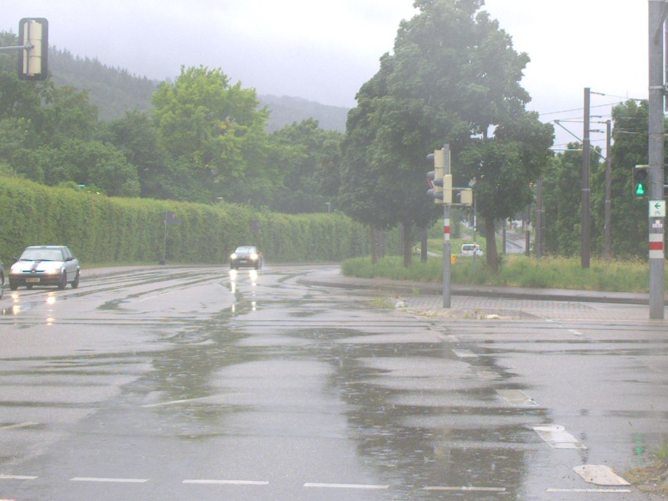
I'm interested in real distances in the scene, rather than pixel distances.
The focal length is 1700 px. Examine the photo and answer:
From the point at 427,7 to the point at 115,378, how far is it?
38643mm

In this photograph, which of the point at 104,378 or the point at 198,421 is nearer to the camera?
the point at 198,421

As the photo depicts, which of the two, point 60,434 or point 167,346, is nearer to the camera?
point 60,434

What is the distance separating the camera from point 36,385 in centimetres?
1665

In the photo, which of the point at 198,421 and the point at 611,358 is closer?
the point at 198,421

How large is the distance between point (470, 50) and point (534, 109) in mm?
3052

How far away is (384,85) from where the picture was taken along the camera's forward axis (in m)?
64.6

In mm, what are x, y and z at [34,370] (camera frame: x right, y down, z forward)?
(-3265, 1293, 18574)

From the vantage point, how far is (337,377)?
17935 mm

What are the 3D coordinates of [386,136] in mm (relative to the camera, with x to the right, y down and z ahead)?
(1984, -4262, 63991)

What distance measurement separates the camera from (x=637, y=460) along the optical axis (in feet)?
37.3

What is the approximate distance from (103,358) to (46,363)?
118cm

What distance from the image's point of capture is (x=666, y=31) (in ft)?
104

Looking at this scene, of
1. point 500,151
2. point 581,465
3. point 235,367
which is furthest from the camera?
point 500,151

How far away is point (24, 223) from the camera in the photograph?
234 feet

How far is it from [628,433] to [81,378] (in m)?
6.42

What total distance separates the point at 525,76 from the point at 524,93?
1.15 metres

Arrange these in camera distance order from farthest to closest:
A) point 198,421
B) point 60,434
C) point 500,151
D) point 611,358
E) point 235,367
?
1. point 500,151
2. point 611,358
3. point 235,367
4. point 198,421
5. point 60,434

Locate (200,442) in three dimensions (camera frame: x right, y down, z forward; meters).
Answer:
(-0.94, 1.35, 12.05)

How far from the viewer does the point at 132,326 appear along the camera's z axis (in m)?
27.1

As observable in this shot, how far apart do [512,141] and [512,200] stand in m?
2.16

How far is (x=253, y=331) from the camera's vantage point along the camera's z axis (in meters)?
26.1

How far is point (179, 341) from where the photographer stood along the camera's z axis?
23518 mm
